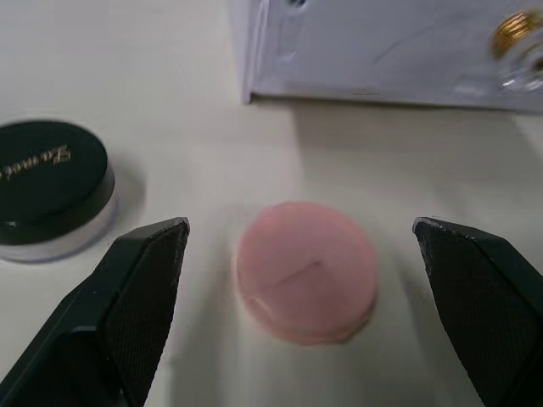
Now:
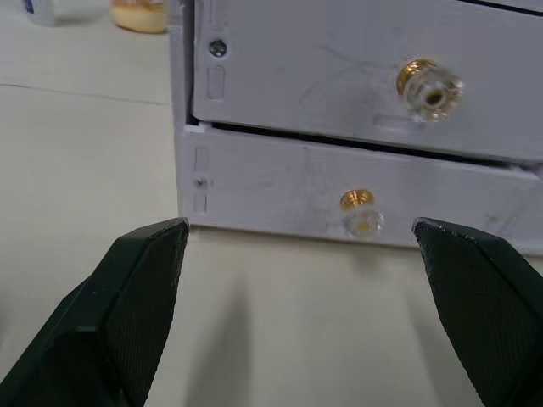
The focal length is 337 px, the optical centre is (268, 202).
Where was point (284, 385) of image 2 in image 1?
[342, 197]
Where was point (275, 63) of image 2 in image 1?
out of view
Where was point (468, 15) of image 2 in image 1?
out of view
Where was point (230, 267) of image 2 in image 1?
[281, 132]
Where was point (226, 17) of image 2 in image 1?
out of view
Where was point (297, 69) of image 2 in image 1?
out of view
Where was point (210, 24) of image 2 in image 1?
out of view
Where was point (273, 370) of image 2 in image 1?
[332, 190]
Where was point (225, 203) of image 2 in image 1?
[271, 81]
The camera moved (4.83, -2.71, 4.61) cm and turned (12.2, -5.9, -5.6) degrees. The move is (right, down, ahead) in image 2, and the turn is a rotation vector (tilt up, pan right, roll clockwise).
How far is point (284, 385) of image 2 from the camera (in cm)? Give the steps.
Match in image 1: (342, 197)
Lens distortion: small
With the camera's turn undone = (342, 197) rotated by (-12.2, 5.9, 5.6) degrees = (378, 280)
Shift in y = 280 − 385 = -105 px
Pixels from centre = 280 − 202 = 78 px
Depth = (focal length × move down − pixels from centre × move ahead) ÷ shift = (337 × (-2.71) − 78 × 4.61) ÷ (-105) = (-913.27 − 359.58) ÷ (-105) = -1272.85 ÷ (-105) = 12.1 cm
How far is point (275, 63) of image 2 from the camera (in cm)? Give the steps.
Match in image 1: out of view, so can't triangulate
Depth ≈ 11.9 cm
